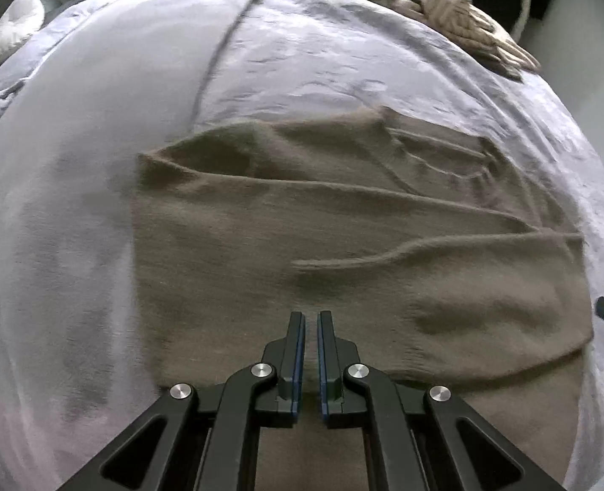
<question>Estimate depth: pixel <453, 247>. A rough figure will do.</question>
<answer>About 17 centimeters.</answer>
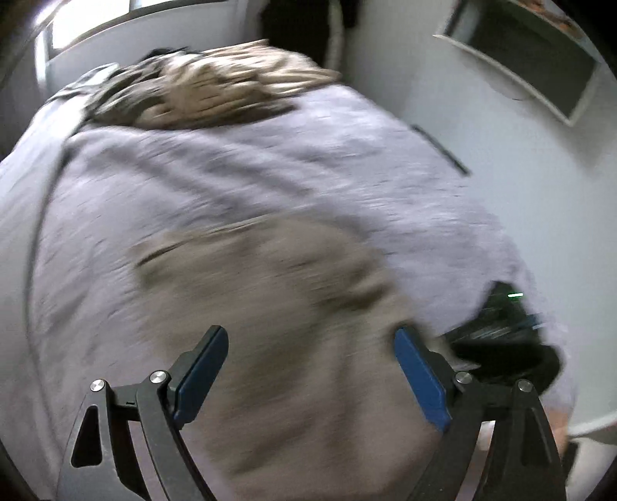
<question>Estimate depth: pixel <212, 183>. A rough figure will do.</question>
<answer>About 28 centimeters.</answer>
